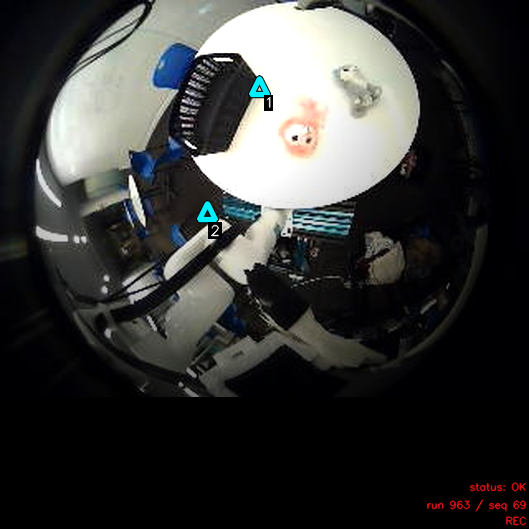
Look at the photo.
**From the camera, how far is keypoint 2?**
~188.1 centimeters

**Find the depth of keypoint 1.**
~35.6 centimeters

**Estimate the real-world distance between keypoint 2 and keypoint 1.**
~186.8 centimeters

